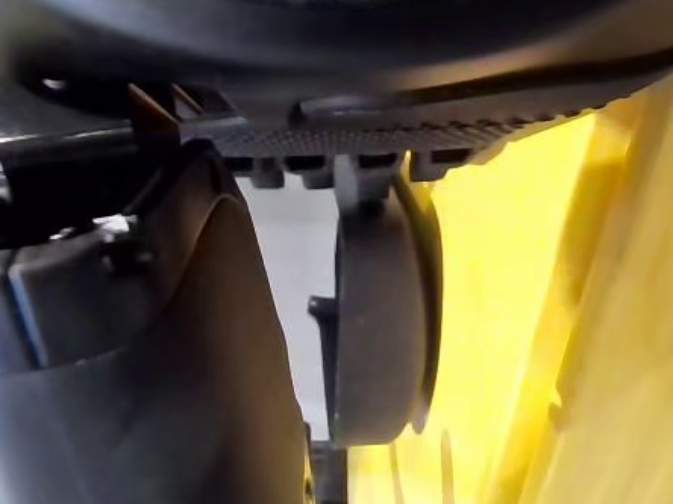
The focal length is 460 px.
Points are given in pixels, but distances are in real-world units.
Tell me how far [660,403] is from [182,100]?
0.334 ft

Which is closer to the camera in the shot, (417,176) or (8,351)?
(8,351)

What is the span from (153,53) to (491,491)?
11.5 centimetres

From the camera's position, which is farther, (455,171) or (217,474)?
(455,171)

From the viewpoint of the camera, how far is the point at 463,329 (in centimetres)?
13.3

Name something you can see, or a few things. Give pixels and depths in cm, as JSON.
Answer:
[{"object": "housing", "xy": [381, 320], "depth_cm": 15.2}]

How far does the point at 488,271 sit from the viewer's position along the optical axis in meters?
0.12

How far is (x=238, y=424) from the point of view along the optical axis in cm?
7.1

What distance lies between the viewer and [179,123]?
6.8 centimetres

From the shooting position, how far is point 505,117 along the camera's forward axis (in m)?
0.07

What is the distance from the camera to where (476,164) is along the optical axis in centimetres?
11.0

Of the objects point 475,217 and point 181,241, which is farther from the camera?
point 475,217

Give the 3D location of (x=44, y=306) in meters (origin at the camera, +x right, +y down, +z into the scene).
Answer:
(-0.032, 0.006, 0.049)

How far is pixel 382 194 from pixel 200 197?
78 mm

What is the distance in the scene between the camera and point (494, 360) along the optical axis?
111 millimetres

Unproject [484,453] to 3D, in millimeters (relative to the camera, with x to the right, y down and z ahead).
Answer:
(35, 48, 116)

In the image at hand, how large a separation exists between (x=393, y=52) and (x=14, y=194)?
5.5 centimetres

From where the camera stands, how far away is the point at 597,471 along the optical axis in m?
0.10
